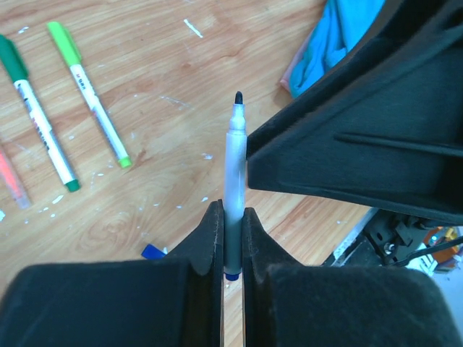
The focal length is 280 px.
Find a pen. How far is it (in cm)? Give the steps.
Pixel: (60, 34)
Endpoints: (53, 21), (129, 165)
Span in pixels = √((129 - 53)² + (165 - 21)²) = 163 px
True span ≈ 14.2 cm
Depth = focal length × true span / span in pixels = 280 × 14.2 / 163 = 24.4 cm
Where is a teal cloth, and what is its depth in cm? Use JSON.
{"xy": [346, 19], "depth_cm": 34.0}
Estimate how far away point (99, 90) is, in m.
0.258
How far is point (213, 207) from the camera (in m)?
0.135
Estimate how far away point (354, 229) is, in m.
0.341
